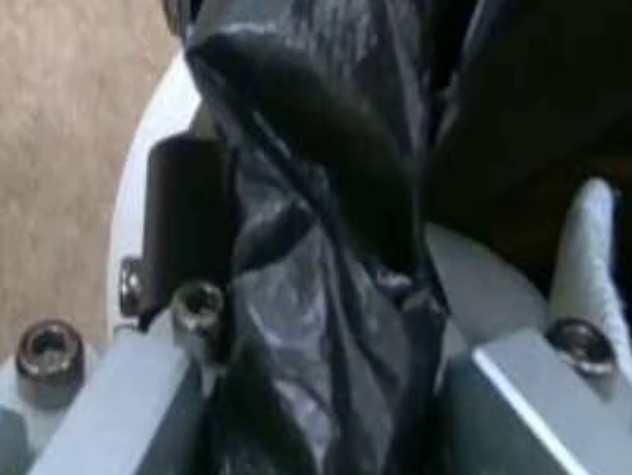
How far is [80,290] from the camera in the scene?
0.422m

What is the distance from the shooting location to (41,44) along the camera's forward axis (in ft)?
1.557

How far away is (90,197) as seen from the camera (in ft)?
1.459

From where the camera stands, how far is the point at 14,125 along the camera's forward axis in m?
0.448

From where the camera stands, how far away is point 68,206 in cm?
43.8
